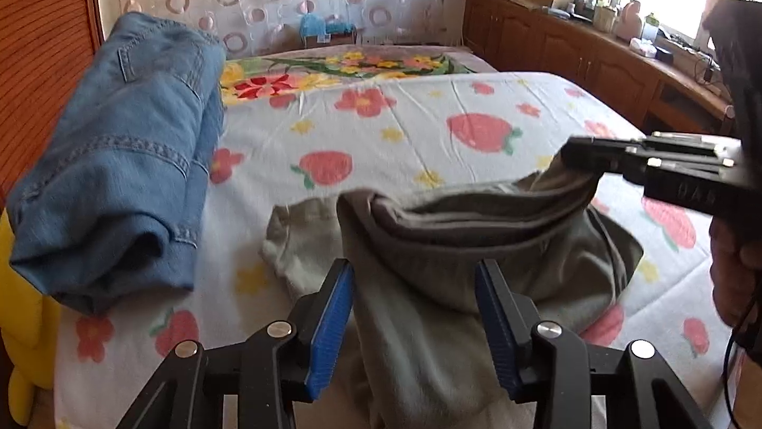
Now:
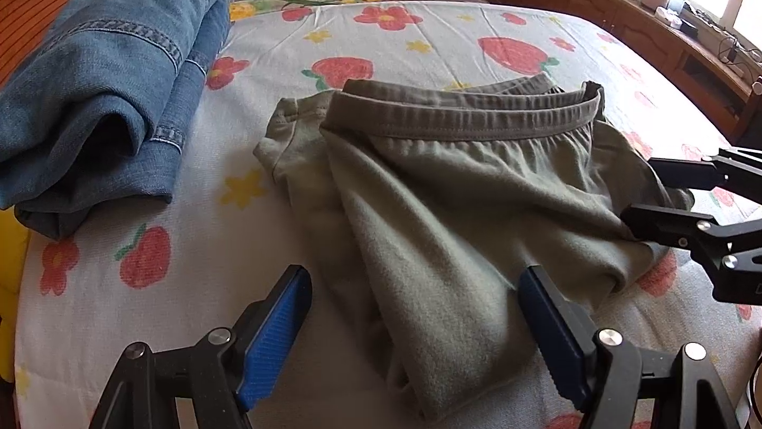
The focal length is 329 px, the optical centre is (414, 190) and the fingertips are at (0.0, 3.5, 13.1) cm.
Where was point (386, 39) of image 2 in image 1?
[363, 128]
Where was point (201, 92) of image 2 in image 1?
[206, 188]
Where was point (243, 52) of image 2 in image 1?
[237, 144]
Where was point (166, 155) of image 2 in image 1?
[185, 252]
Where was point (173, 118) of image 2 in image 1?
[187, 218]
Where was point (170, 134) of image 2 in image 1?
[186, 233]
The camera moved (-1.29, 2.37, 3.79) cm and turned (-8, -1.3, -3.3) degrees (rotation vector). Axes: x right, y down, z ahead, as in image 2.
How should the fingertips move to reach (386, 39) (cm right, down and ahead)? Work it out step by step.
In image 1: (363, 128)
Lens distortion: too large to triangulate
Depth by eye ≈ 24.8 cm
Right of the camera ≈ -2.3 cm
Down from the camera ≈ -12.3 cm
Offset = (right, down, depth) − fingertips = (-2.3, -12.3, 24.8) − (0.0, 3.5, 13.1) = (-2.3, -15.8, 11.7) cm
Would closing now pinch that exact spot? no
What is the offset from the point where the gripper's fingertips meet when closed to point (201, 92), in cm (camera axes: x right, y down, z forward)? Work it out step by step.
In image 1: (206, 188)
Lens distortion: too large to triangulate
Depth by eye ≈ 16.7 cm
Right of the camera ≈ -13.4 cm
Down from the camera ≈ -6.1 cm
Offset = (right, down, depth) − fingertips = (-13.4, -6.1, 16.7) − (0.0, 3.5, 13.1) = (-13.4, -9.6, 3.6) cm
Would closing now pinch that exact spot? no
